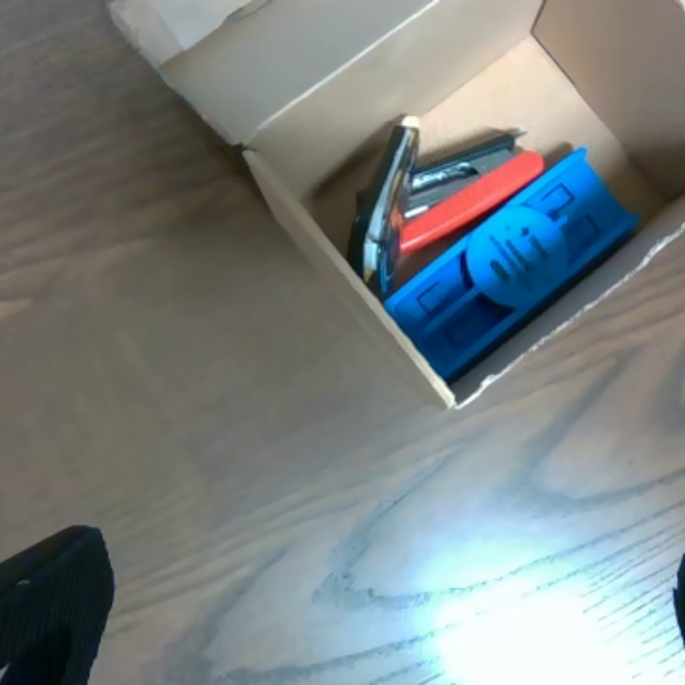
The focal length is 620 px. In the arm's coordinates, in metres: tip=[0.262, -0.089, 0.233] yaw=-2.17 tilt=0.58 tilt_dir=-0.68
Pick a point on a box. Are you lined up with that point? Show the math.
Box: at (606, 75)
Going straight down, the gripper lands at: (362, 460)
Error right in the image ≈ 0.128 m
Error up in the image ≈ 0.208 m
Image right, in the arm's axes = (cos(yaw), sin(yaw)) = (cos(-2.17), sin(-2.17)) = (-0.564, -0.826)
Image up, in the arm's axes = (-sin(yaw), cos(yaw)) = (0.826, -0.564)
Move = error right * image right + error up * image up = 0.128 * (-0.564, -0.826) + 0.208 * (0.826, -0.564) = (0.100, -0.223) m
Goal = tip + move = (0.262, -0.089) + (0.100, -0.223) = (0.362, -0.312) m
Length of the move = sqrt(0.100^2 + (-0.223)^2) = 0.244 m
Lined up (within 0.02 m)? 0.244 >= 0.02, so no
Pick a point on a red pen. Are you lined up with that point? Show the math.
Red pen: at (505, 181)
Going straight down, the gripper lands at: (362, 460)
Error right in the image ≈ 0.074 m
Error up in the image ≈ 0.149 m
Image right, in the arm's axes = (cos(yaw), sin(yaw)) = (cos(-2.17), sin(-2.17)) = (-0.564, -0.826)
Image up, in the arm's axes = (-sin(yaw), cos(yaw)) = (0.826, -0.564)
Move = error right * image right + error up * image up = 0.074 * (-0.564, -0.826) + 0.149 * (0.826, -0.564) = (0.081, -0.145) m
Goal = tip + move = (0.262, -0.089) + (0.081, -0.145) = (0.343, -0.234) m
Length of the move = sqrt(0.081^2 + (-0.145)^2) = 0.166 m
Lined up (within 0.02 m)? 0.166 >= 0.02, so no
